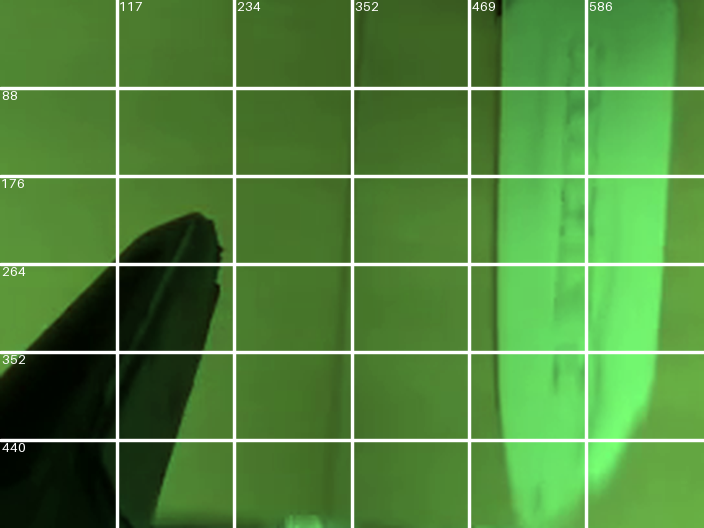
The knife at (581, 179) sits twenty centimetres from the camera.
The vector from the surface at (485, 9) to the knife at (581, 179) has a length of five centimetres.
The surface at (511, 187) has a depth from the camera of twenty-one centimetres.
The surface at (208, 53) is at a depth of twenty-two centimetres.
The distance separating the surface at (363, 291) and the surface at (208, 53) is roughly seven centimetres.
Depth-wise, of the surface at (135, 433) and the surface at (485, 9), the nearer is the surface at (135, 433).
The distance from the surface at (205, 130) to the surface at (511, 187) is eight centimetres.
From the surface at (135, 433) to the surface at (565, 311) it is fourteen centimetres.
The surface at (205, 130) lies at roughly twenty-three centimetres from the camera.
